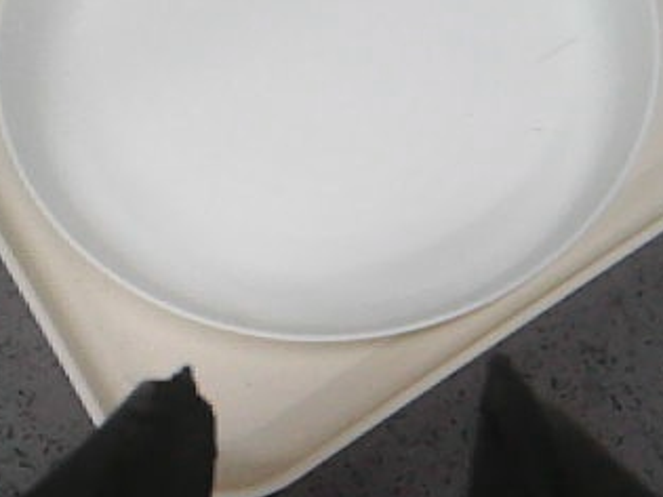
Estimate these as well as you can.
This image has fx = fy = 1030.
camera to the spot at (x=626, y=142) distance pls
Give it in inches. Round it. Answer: 11 inches
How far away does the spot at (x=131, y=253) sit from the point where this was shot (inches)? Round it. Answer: 11 inches
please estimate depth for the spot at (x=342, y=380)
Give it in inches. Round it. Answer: 10 inches
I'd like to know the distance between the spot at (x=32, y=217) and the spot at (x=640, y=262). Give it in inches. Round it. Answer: 7 inches
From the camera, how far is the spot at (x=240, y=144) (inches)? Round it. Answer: 12 inches
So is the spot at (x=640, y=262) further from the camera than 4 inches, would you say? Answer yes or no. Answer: Yes
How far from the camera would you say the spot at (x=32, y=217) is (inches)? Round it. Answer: 11 inches
